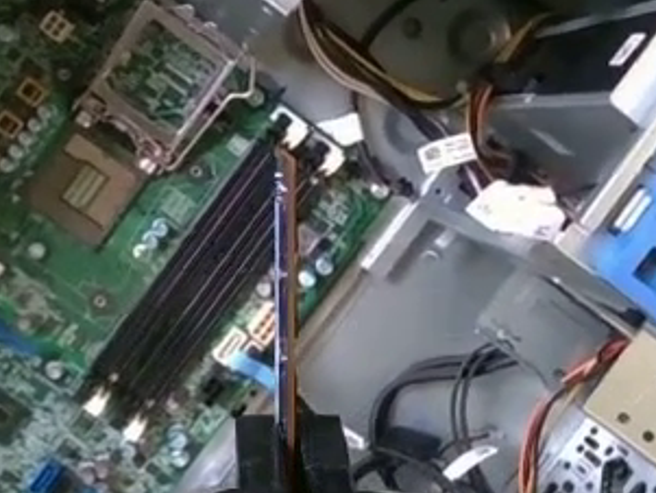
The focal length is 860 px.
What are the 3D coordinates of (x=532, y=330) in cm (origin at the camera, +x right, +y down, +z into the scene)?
(8.6, 3.5, 38.3)

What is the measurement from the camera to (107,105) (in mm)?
376

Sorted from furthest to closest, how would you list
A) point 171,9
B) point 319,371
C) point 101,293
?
point 319,371
point 101,293
point 171,9

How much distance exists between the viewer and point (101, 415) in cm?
39.9

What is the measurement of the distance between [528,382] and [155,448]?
0.18 m

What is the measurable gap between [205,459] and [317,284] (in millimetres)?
101

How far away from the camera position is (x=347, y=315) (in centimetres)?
43.0

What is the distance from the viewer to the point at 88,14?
0.37 metres

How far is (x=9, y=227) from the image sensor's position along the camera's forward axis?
1.253ft

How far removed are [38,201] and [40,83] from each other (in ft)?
0.18

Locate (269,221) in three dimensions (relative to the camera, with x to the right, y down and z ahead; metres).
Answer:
(-0.028, -0.012, 0.395)

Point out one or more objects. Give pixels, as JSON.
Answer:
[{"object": "ram", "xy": [284, 284]}]

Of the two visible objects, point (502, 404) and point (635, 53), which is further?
point (502, 404)

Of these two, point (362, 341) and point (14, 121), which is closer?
point (14, 121)

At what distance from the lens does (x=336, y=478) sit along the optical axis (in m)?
0.14

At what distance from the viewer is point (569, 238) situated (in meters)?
0.27

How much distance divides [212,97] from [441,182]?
116 millimetres

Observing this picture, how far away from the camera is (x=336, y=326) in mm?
430
